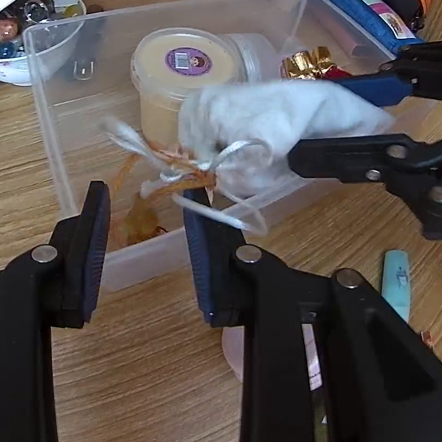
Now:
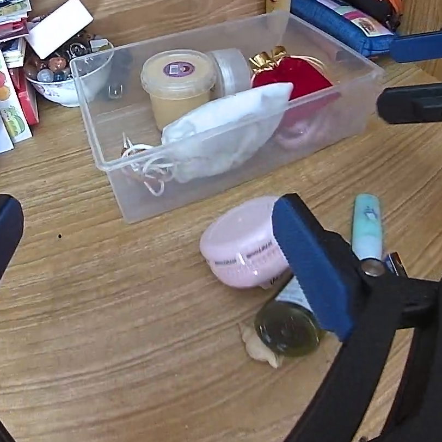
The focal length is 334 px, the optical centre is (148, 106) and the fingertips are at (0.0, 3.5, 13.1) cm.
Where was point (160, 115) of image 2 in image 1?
[154, 125]
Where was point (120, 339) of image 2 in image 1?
out of view
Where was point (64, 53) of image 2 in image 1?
[16, 12]
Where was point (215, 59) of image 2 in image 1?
[239, 50]
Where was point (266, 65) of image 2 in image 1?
[309, 70]
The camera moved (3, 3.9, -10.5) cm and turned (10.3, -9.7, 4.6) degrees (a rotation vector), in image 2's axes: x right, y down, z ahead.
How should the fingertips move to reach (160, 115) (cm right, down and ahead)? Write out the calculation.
Same point in image 1: (154, 125)
Lens distortion: small
Corrected for the turn = (154, 125) rotated by (-10.3, 9.7, -4.6) degrees = (216, 185)
Shift in y = 185 − 115 = 70 px
Pixels from centre = 185 − 106 = 79 px
Depth = (focal length × move down − pixels from centre × move ahead) / shift = (334 × 3.9 − 79 × (-10.5)) / 70 = (1302.6 − (-829.5)) / 70 = 2132.1 / 70 = 30.5 cm
Right of the camera = (x − centre x) × depth / focal length = (160 − 148) × 30.5 / 334 = 1.1 cm
Down from the camera = (y − centre y) × depth / focal length = (115 − 106) × 30.5 / 334 = 0.8 cm
From the fingertips = (right, down, depth) − fingertips = (1.1, 0.8, 30.5) − (0.0, 3.5, 13.1) = (1.1, -2.7, 17.4) cm
Would closing now pinch that exact spot? no
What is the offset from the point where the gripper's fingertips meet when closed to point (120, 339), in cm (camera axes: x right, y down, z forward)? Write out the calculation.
Same point in image 1: out of view, so can't triangulate
Depth ≈ 17.4 cm
Right of the camera ≈ -1.8 cm
Down from the camera ≈ 14.8 cm
From the fingertips = (right, down, depth) − fingertips = (-1.8, 14.8, 17.4) − (0.0, 3.5, 13.1) = (-1.8, 11.3, 4.3) cm
Would closing now pinch that exact spot? no
